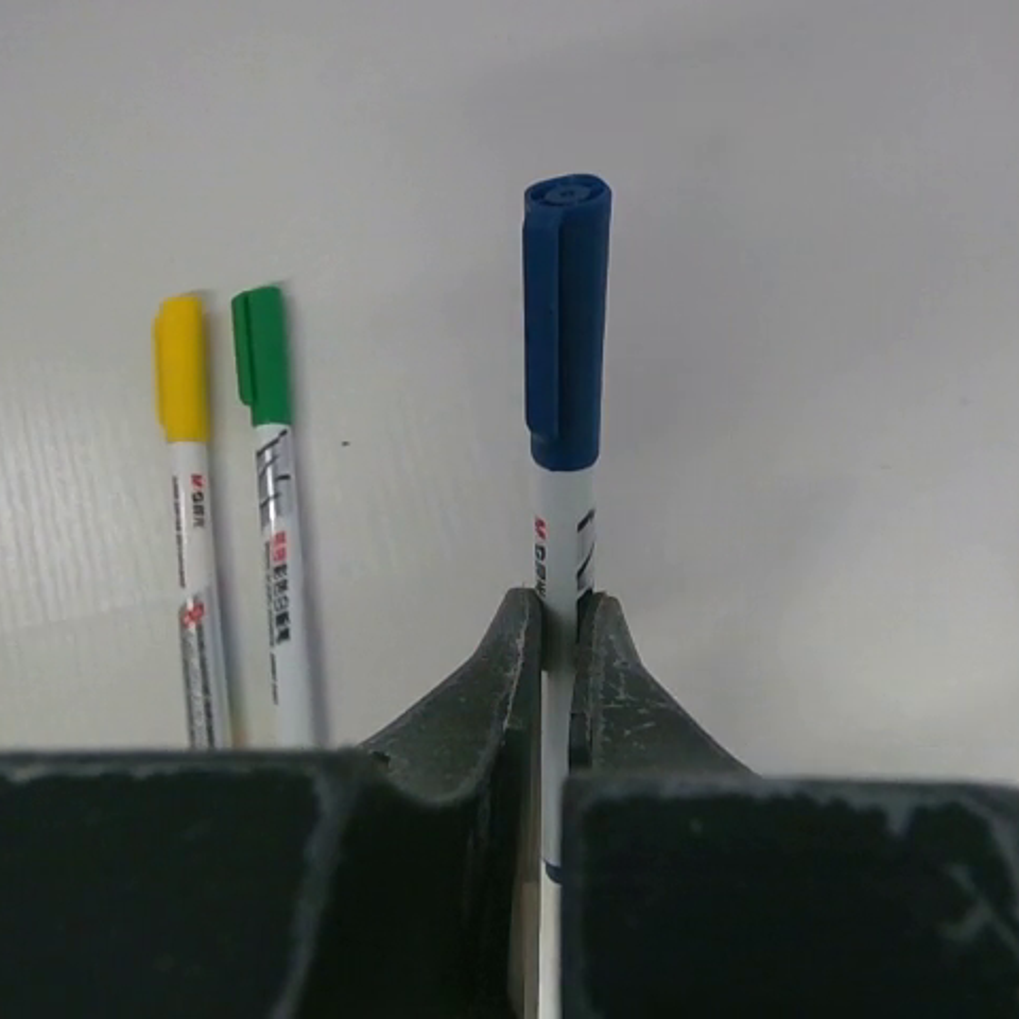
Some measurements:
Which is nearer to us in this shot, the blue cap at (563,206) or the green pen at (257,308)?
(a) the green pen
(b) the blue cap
(b) the blue cap

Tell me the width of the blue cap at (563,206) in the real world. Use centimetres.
1.1 cm

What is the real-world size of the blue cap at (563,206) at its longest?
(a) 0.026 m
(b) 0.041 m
(b) 0.041 m

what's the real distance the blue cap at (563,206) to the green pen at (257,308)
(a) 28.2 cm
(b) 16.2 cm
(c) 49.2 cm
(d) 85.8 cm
(b) 16.2 cm

